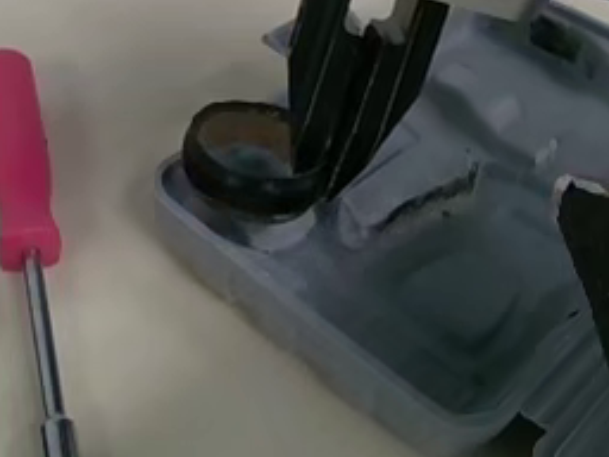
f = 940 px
the spot at pixel (165, 224) depth: 270 millimeters
the spot at pixel (324, 117) depth: 243 millimeters
the spot at pixel (422, 27) depth: 230 millimeters
the spot at pixel (34, 255) depth: 254 millimeters
the spot at pixel (60, 289) depth: 256 millimeters
the spot at pixel (438, 160) depth: 309 millimeters
